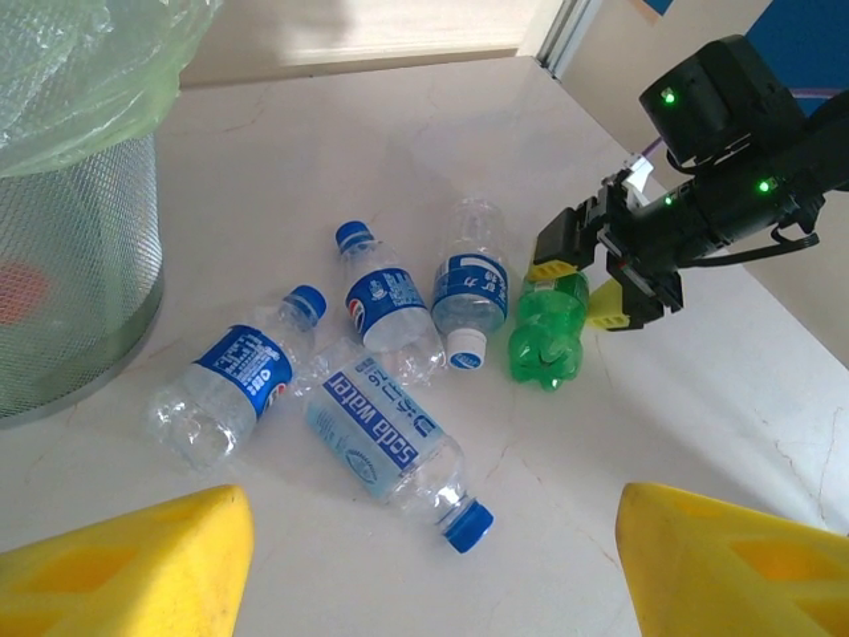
> Which of these two is further from the camera: the green Sprite bottle, the smooth label at (x=246, y=357)?
The green Sprite bottle, I'd say.
> I'm about to grab the green Sprite bottle. How wide is it in inches? No need to be exact.
Something like 2 inches.
> how long the green Sprite bottle in real life
Use inches. No need to be exact.
Best guess, 4 inches.
> Report the depth value at the blue cap at (x=470, y=527). Use inches. No need to be exact.
About 13 inches from the camera.
